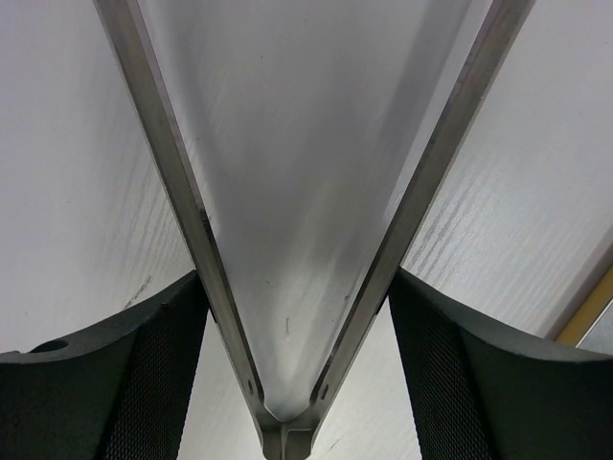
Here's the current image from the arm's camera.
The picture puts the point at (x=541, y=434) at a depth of 60 mm.
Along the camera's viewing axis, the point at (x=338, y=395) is 180 mm out.
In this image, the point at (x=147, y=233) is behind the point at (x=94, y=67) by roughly 24 mm.
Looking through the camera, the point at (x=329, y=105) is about 125 mm away.
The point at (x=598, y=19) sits 115 mm from the camera.
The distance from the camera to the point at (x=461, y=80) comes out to 121 mm.
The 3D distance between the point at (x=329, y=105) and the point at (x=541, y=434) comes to 104 mm.
